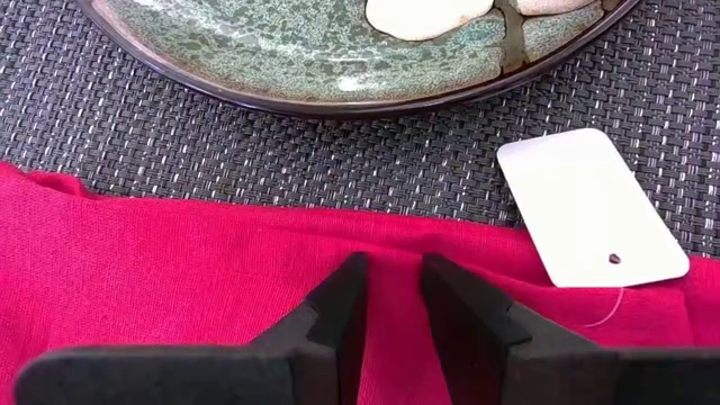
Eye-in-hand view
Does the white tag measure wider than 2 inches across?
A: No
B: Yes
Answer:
A
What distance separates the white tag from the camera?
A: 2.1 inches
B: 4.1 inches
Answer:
B
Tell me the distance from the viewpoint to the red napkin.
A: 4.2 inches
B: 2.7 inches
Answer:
A
